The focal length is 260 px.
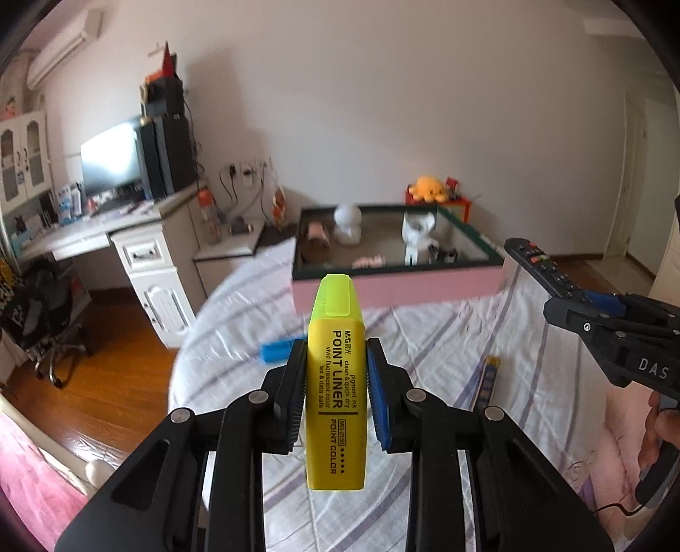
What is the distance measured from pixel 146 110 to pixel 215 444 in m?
1.332

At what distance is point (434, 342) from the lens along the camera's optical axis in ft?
0.861

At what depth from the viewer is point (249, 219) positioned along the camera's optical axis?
1383 millimetres

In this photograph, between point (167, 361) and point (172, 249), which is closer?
point (172, 249)

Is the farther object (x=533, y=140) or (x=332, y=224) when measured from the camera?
(x=533, y=140)

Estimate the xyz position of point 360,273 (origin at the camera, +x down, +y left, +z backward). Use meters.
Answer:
(-0.007, -0.030, -0.291)

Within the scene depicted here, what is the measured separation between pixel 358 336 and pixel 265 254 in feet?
1.204

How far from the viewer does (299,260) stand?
1.163 feet

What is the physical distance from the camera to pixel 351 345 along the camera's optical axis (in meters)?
0.106

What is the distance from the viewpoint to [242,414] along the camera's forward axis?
0.222 feet

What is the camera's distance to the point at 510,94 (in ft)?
3.500

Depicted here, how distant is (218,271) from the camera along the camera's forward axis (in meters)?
1.134

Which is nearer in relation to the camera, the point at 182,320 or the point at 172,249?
the point at 172,249

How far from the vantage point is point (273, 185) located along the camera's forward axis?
51.77 inches

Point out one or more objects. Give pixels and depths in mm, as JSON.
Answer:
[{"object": "white holder", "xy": [419, 232], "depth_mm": 413}, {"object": "pink box", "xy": [395, 289], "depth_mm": 305}, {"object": "white figurine", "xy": [347, 223], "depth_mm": 437}, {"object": "yellow highlighter", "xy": [337, 382], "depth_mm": 97}, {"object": "white desk", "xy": [140, 255], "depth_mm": 870}]

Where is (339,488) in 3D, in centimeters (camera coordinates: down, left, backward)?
(8.2, -0.2, -7.9)

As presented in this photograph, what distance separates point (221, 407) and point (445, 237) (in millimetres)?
461

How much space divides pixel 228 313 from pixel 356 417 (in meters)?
0.263
